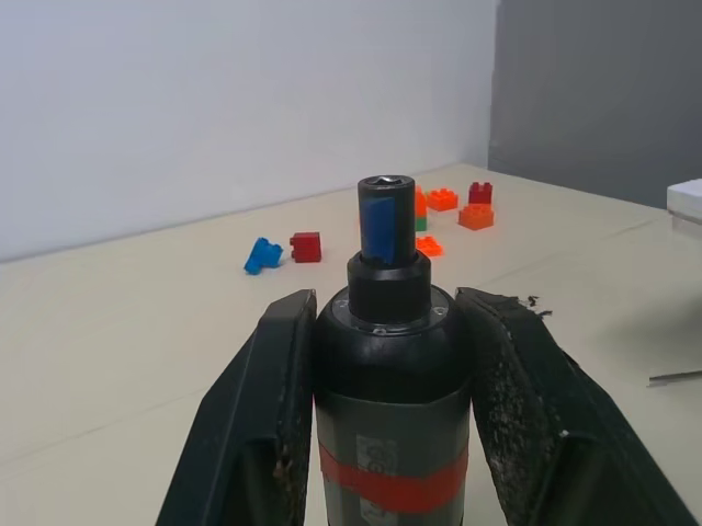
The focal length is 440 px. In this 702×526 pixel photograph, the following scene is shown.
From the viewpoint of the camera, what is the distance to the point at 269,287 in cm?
44.9

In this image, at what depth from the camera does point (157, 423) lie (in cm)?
28.1

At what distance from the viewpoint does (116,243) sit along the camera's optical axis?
23.20 inches

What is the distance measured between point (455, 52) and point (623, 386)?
0.73 meters

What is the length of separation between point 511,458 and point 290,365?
0.04 meters

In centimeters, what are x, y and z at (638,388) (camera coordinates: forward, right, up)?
(28.0, 18.9, -8.2)

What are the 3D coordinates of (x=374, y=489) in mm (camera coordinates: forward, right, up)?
(86, 5, -45)

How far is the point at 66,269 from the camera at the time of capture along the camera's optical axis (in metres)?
0.53

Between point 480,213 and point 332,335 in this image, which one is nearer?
point 332,335

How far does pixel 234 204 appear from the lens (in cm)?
70.0

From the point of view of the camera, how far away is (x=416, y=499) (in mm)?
86

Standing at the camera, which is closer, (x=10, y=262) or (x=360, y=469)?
(x=360, y=469)

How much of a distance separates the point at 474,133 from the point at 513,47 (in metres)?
0.17

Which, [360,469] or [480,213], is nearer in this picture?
[360,469]

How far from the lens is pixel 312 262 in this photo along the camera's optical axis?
501 mm

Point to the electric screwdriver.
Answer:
(388, 362)

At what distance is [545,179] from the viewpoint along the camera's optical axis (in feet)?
2.85
